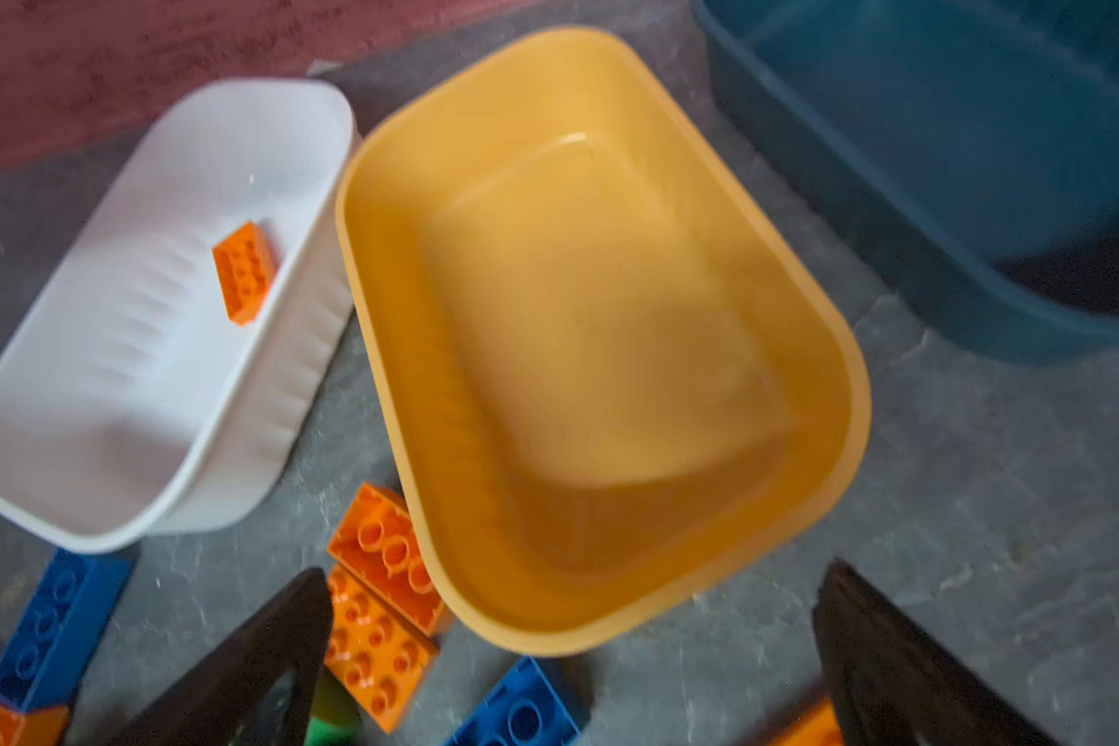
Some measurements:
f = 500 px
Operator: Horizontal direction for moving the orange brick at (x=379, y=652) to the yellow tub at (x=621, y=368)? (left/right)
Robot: Right
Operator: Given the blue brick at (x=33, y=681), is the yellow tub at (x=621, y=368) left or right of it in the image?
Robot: Right
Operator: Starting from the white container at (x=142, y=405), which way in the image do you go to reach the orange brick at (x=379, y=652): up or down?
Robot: Down
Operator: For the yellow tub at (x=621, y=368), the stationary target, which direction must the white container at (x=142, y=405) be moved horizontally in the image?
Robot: Right
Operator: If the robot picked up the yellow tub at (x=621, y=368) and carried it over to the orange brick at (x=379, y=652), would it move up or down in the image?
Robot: Down
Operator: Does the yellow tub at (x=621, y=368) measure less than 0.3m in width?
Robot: Yes
